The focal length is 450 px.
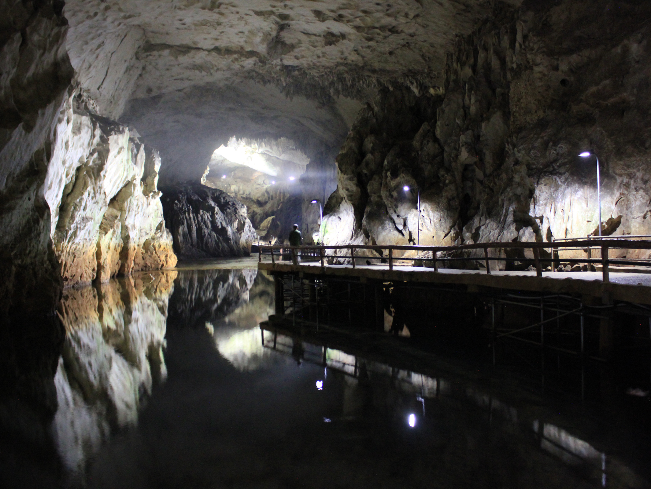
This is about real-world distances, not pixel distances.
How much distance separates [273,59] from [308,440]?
17.2m

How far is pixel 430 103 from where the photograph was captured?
1934 cm

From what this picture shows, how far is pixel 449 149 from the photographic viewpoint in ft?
52.6

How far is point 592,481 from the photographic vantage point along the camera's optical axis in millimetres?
4113

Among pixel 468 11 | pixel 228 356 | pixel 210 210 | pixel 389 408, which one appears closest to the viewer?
pixel 389 408

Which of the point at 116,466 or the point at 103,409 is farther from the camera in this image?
the point at 103,409

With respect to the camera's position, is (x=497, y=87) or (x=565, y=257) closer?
(x=565, y=257)

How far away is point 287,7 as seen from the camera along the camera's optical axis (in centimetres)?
1483

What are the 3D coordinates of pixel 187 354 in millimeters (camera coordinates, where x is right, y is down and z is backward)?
(-2745, 2182, -8954)

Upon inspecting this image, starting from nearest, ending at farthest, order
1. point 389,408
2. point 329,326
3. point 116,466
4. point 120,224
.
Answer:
point 116,466 < point 389,408 < point 329,326 < point 120,224

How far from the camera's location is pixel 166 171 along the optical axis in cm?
3435

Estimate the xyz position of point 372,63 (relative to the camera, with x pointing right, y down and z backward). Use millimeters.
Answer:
(1950, -7580, -18904)

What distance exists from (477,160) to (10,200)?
508 inches

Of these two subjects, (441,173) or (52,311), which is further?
(441,173)

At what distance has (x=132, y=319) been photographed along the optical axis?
12471 millimetres

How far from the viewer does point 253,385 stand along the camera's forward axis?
7.01 metres

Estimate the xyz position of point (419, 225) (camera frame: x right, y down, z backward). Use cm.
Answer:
(348, -69, -1667)

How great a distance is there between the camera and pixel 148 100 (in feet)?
74.2

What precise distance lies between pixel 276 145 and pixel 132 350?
24.1 meters

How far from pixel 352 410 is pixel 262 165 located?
3642 centimetres

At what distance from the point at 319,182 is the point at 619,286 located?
25408mm

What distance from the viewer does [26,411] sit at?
6049 millimetres

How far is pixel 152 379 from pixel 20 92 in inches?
275
